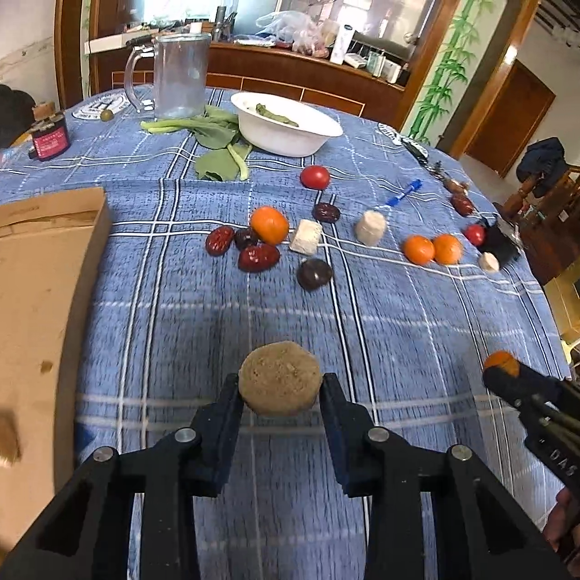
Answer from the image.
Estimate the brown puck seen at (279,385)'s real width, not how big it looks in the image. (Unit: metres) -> 0.032 metres
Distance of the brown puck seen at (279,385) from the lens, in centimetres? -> 10.0 centimetres
